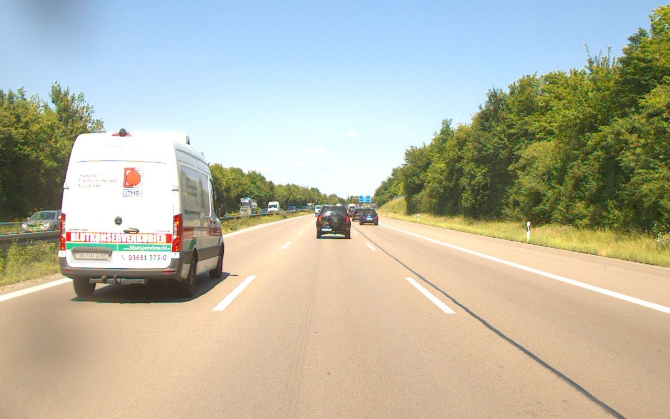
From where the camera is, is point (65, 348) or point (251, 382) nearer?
point (251, 382)

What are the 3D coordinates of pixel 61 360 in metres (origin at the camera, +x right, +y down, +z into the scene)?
(-2.76, 1.44, 7.85)

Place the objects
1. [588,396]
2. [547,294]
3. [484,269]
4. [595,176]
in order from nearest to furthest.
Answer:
[588,396], [547,294], [484,269], [595,176]

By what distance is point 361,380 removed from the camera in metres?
7.00

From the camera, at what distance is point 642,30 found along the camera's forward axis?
1461 inches

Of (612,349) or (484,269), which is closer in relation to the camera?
(612,349)

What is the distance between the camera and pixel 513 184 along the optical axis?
59221mm

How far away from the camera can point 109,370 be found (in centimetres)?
723

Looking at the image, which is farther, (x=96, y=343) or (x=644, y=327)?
(x=644, y=327)

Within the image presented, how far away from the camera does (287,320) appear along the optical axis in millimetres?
10654

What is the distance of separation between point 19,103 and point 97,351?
245 feet

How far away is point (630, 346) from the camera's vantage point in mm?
8938

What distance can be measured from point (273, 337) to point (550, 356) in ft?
10.4

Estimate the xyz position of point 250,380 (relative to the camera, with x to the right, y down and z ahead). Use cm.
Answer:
(-75, 145, 696)

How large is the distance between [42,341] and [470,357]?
4.73 m

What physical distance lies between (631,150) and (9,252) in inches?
1107

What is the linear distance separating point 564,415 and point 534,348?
2905 mm

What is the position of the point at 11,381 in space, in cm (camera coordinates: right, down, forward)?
(-281, 143, 676)

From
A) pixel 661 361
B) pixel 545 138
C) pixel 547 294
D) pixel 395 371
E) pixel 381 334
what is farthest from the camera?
pixel 545 138

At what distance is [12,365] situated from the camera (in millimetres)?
7379

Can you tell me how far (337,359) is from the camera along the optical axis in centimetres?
795

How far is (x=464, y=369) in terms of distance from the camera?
750cm

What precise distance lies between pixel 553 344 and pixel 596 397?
2.56m
